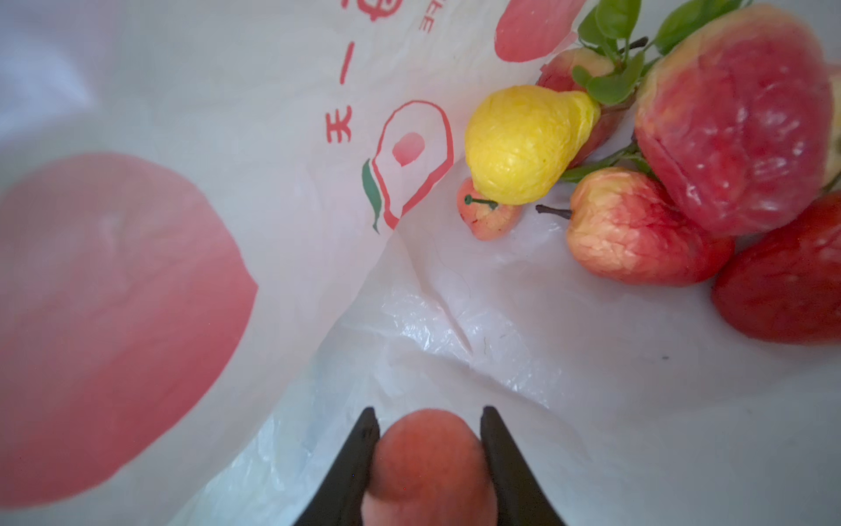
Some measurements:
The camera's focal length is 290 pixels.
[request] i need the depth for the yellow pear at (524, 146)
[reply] 0.140 m
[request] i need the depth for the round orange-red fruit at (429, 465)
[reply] 0.073 m
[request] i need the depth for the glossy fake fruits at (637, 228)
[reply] 0.128 m
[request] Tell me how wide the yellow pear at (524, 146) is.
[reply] 0.054 m
